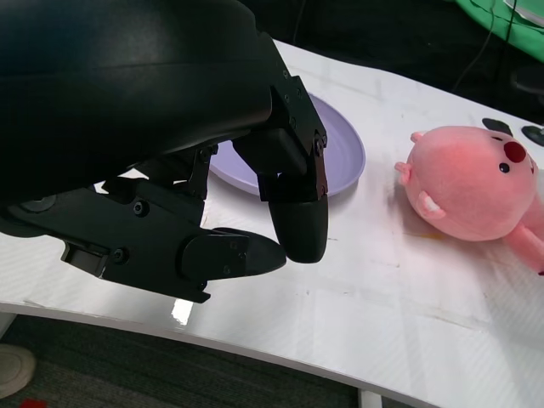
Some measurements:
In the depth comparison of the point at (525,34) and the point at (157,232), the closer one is the point at (157,232).
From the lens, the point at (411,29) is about 88.1 centimeters away.
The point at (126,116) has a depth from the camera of 6.2 centimeters.
